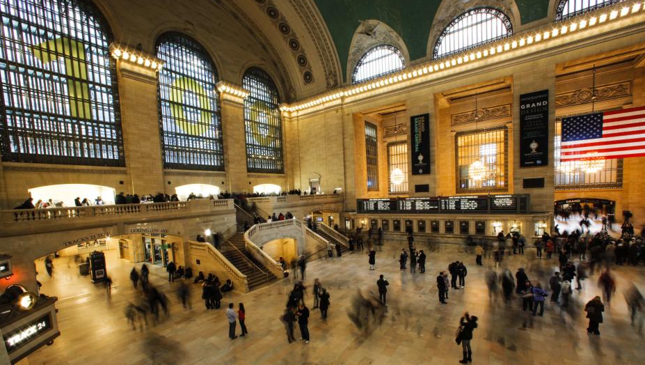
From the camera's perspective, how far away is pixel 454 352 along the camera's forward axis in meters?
6.17

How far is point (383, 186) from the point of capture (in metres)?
29.6

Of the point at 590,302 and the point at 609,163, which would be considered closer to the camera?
the point at 590,302

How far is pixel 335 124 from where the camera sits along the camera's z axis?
2508 cm

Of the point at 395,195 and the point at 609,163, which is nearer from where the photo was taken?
the point at 609,163

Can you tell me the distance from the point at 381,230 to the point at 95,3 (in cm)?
2314

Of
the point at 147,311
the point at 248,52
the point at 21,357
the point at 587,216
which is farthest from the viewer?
the point at 248,52

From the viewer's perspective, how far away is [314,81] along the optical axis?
86.2 feet

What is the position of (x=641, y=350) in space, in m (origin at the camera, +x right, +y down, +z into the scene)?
(7.08, 3.71, 5.84)

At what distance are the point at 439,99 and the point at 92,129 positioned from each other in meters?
23.7

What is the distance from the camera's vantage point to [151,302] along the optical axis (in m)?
8.82

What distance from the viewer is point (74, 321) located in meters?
8.82

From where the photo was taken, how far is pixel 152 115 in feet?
57.2

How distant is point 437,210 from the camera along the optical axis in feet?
60.3

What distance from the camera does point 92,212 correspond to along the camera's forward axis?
34.1 feet

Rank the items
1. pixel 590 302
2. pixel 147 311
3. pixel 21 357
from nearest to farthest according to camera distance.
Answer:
pixel 21 357, pixel 590 302, pixel 147 311

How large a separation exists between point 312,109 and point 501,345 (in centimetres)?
2373

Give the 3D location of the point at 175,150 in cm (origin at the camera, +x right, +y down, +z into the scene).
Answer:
(-1048, -227, 1904)

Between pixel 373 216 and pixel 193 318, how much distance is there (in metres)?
14.9

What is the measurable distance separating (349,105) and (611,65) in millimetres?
18734

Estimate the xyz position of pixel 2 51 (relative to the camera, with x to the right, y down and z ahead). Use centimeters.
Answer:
(-1492, -612, 1246)

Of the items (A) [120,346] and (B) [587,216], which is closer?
(A) [120,346]

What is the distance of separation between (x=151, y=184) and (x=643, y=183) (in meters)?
32.9
